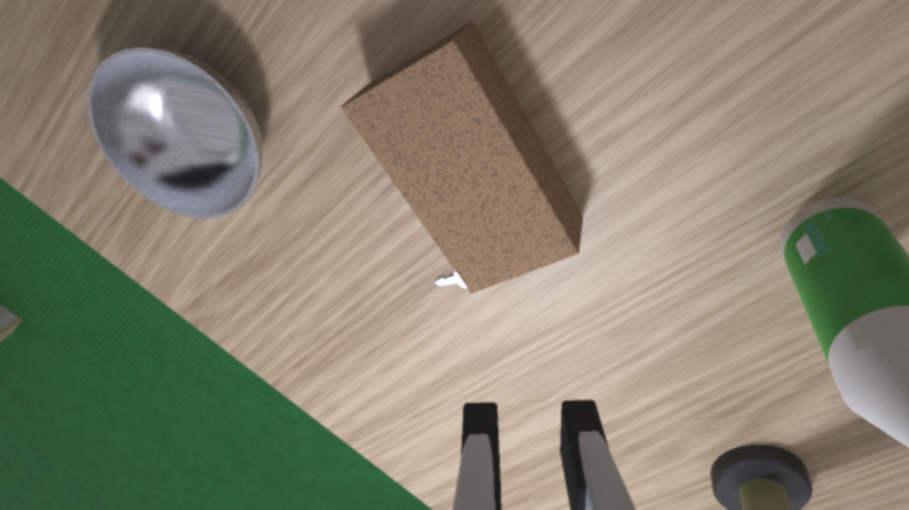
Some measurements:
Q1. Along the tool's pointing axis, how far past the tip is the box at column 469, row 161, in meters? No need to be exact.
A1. 0.27 meters

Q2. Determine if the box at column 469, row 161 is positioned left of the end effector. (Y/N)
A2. Y

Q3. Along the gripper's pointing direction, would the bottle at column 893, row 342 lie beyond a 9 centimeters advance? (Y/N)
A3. Y

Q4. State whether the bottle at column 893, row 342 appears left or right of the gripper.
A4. right

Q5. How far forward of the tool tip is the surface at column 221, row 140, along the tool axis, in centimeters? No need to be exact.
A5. 37 centimeters

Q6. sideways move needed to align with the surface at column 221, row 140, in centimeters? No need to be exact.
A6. left by 23 centimeters

